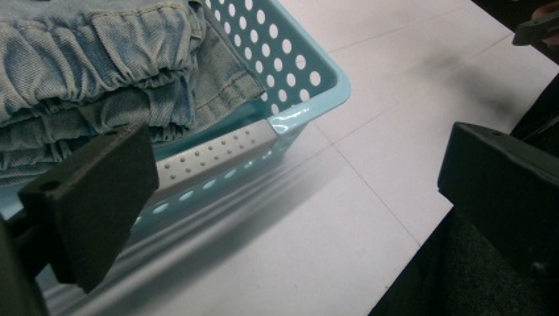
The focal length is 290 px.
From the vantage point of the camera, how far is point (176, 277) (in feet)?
0.520

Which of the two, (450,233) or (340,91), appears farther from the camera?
(450,233)

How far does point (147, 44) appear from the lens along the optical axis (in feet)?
0.511

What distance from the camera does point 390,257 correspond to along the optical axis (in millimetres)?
210

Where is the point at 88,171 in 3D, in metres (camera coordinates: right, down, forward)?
(-0.040, 0.003, 0.059)

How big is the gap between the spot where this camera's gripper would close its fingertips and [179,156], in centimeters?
4.3

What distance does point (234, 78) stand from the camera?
0.208 m

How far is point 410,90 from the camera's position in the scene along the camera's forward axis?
335 mm

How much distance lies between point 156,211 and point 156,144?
0.049 meters

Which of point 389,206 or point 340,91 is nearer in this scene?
point 340,91

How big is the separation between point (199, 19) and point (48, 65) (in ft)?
0.351

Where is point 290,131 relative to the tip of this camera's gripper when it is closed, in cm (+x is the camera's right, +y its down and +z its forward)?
(0.0, -0.8, 2.7)

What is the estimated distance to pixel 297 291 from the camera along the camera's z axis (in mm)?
176

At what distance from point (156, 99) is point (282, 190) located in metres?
0.104

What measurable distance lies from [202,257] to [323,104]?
0.367 feet

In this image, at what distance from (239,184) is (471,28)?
524mm

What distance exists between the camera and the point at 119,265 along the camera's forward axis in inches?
6.01

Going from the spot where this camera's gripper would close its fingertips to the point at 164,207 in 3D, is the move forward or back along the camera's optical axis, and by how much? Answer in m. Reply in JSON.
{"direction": "forward", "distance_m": 0.048}

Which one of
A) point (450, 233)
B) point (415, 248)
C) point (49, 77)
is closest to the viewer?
point (49, 77)

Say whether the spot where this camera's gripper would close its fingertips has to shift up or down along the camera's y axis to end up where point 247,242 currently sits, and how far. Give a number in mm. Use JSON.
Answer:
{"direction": "down", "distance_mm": 58}

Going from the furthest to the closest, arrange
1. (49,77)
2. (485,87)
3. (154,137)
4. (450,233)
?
(485,87) > (450,233) > (154,137) > (49,77)

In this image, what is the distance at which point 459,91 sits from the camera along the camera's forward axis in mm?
371

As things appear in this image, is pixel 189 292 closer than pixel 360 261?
Yes

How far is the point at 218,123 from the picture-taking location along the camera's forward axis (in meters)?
0.220

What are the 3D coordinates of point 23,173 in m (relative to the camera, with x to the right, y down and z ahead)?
(-0.137, 0.008, 0.152)

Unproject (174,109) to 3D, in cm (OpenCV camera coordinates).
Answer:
(-6.4, -3.0, 17.5)

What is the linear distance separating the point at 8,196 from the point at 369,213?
0.757 ft
